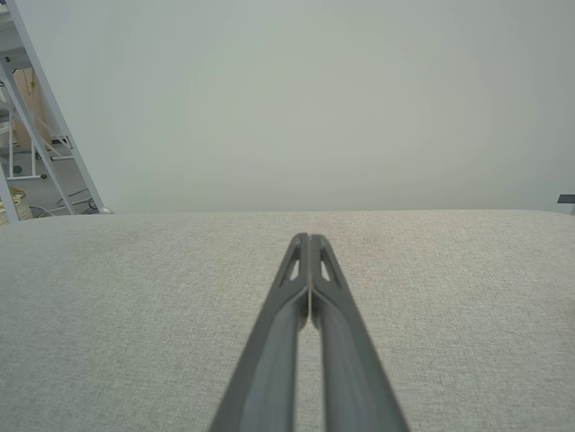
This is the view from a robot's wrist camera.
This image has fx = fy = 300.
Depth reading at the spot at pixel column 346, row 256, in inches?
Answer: 13.6 inches
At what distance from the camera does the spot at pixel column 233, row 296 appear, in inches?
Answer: 12.1 inches
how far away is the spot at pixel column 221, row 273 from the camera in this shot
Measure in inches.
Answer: 13.5 inches
